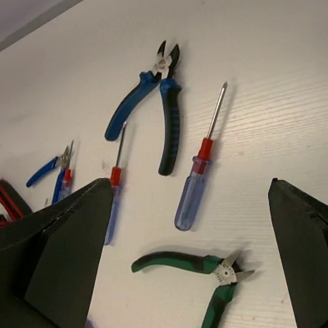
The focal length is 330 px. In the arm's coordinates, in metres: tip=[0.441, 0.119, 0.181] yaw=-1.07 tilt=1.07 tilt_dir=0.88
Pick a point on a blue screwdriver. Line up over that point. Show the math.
Blue screwdriver: pixel (200, 170)
Going straight down, the gripper lands at: (302, 179)
Offset right in the picture ≈ -0.099 m
Offset up in the picture ≈ 0.009 m
Picture right, in the arm's axes = (cos(yaw), sin(yaw)) = (cos(-1.07), sin(-1.07)) = (0.480, -0.877)
Picture up, in the arm's axes = (-sin(yaw), cos(yaw)) = (0.877, 0.480)
Move = offset right * picture right + offset up * picture up = -0.099 * (0.480, -0.877) + 0.009 * (0.877, 0.480) = (-0.040, 0.091) m
Target = tip + move = (0.441, 0.119) + (-0.040, 0.091) = (0.401, 0.210) m
Length of the move = sqrt((-0.040)^2 + 0.091^2) = 0.099 m
Lined up before moving (within 0.02 m)? 0.099 >= 0.02, so no
